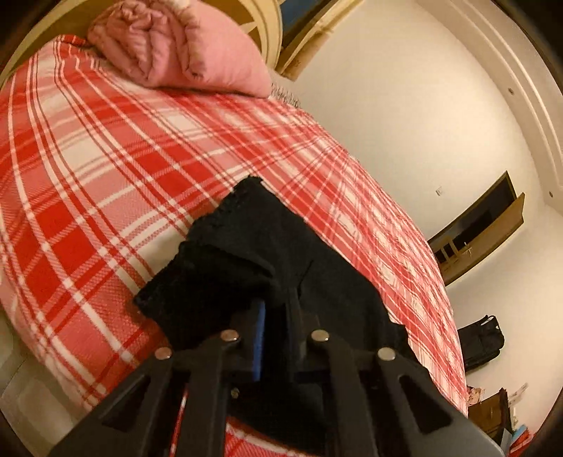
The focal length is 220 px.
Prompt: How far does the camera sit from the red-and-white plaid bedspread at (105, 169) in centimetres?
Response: approximately 16 cm

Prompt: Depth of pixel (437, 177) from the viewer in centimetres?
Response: approximately 185 cm

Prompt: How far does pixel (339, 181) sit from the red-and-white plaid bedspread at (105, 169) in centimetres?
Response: approximately 57 cm

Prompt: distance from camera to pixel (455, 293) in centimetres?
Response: approximately 219 cm

